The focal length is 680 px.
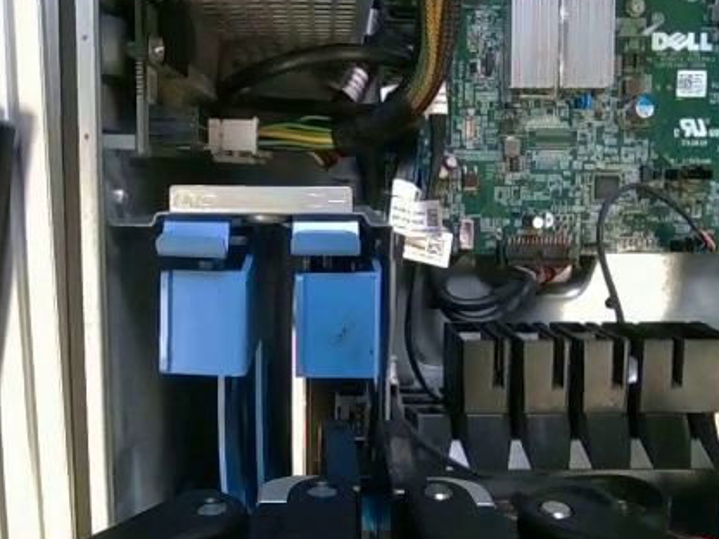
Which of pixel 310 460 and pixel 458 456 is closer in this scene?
pixel 310 460

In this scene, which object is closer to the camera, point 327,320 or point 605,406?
point 327,320

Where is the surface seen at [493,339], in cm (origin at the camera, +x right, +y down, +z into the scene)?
(4.6, 2.4, 24.1)

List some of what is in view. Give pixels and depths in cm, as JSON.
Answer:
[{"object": "disk", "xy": [337, 313], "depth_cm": 16.9}]

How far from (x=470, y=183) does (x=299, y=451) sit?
6.45 inches

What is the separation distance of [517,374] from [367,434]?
0.264 feet

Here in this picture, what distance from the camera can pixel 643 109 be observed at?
30.3 centimetres

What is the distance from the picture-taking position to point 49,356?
13.00 inches

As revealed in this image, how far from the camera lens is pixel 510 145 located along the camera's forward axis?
30.3 centimetres

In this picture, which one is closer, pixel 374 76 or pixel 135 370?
pixel 135 370

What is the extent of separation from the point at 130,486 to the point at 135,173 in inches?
3.36

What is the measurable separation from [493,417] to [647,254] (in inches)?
5.28

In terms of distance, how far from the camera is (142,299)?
176 mm

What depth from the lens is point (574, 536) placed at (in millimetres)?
94

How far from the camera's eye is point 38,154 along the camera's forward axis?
0.315 meters

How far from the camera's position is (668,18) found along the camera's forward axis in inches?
11.76

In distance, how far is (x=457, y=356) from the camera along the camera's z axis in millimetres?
245

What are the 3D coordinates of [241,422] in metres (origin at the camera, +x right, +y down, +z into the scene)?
(-0.036, 0.046, 0.207)
